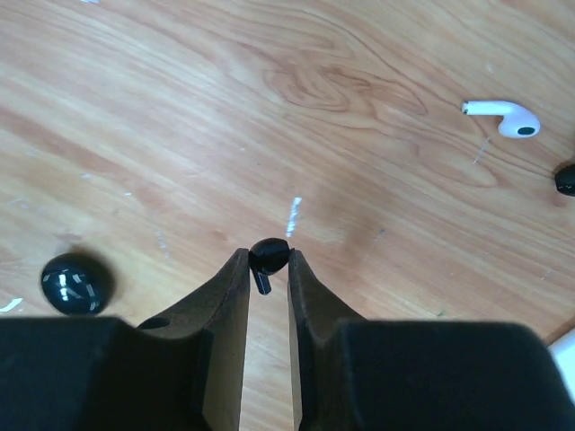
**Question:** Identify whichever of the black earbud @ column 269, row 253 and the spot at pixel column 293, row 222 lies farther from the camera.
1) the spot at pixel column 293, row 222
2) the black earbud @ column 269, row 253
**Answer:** 1

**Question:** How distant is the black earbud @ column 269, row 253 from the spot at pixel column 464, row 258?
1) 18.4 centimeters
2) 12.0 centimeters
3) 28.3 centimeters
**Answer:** 2

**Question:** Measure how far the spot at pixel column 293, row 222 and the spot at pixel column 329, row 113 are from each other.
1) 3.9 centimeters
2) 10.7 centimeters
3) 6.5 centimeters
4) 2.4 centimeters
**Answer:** 3

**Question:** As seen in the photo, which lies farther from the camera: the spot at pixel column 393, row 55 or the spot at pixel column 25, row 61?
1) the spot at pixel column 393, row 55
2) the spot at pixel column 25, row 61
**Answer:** 2

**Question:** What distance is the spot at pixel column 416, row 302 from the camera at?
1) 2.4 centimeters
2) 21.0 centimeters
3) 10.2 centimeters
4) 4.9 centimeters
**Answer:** 2

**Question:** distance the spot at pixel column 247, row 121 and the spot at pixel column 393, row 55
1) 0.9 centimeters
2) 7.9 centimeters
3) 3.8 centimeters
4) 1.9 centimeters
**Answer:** 2

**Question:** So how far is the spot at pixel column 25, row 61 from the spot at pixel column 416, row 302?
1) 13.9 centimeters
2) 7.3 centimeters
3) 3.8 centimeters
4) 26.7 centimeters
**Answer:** 4

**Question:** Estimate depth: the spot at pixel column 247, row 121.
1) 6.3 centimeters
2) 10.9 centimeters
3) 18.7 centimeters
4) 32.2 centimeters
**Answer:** 3

